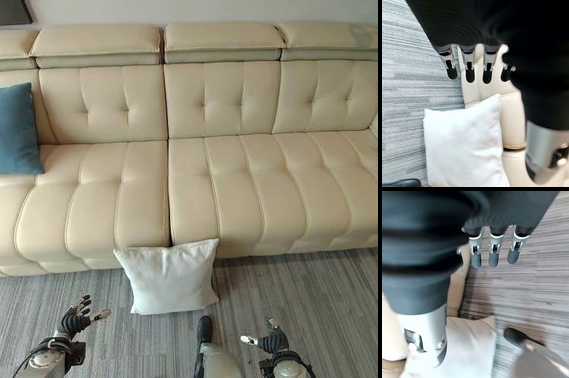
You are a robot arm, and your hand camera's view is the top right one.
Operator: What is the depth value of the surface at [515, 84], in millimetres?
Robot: Somewhere near 60 millimetres.
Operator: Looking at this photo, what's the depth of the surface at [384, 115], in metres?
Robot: Approximately 0.551 metres.
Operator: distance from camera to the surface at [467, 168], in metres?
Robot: Somewhere near 0.413 metres.
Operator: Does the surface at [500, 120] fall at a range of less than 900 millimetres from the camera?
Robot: yes
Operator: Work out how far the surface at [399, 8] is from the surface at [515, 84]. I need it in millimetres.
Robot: Around 852 millimetres.
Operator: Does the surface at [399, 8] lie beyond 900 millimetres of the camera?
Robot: no
